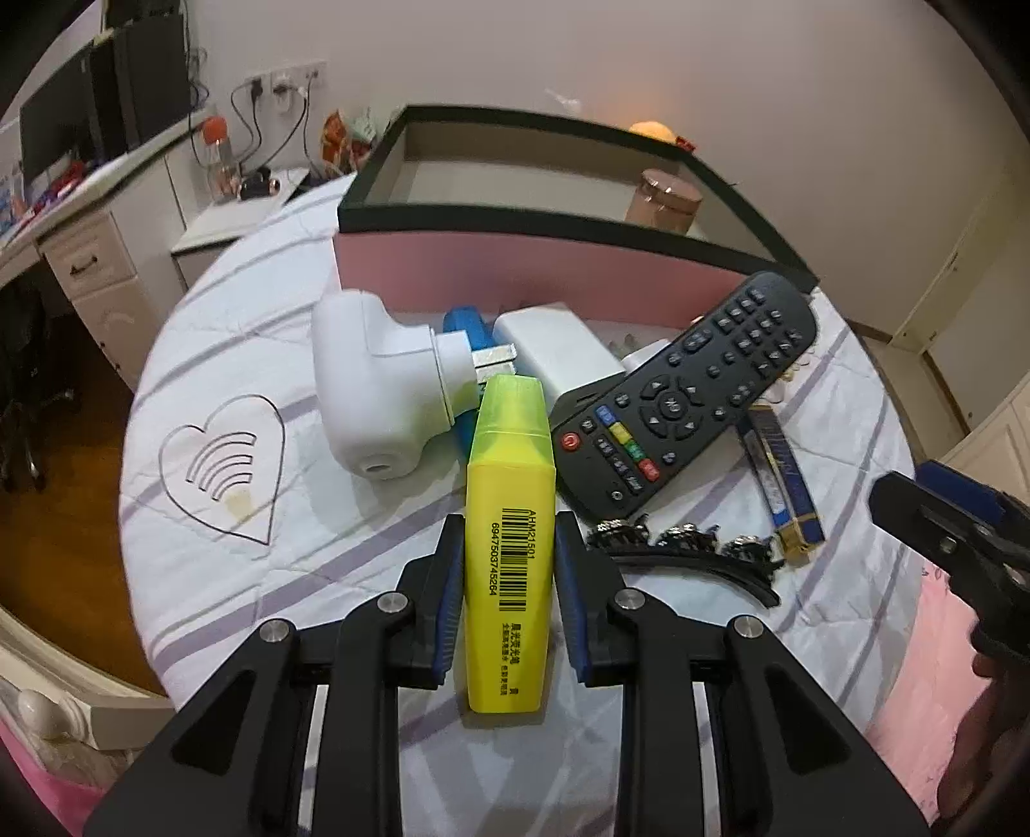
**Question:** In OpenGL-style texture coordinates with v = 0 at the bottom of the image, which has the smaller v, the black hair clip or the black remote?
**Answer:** The black hair clip

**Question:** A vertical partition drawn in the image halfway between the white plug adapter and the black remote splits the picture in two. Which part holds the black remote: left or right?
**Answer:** Right

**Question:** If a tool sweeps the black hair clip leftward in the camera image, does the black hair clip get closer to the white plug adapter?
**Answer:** Yes

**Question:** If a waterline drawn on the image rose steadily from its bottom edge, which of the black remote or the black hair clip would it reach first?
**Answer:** The black hair clip

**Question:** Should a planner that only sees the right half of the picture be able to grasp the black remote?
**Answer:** Yes

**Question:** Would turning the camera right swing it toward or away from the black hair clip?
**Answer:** Toward

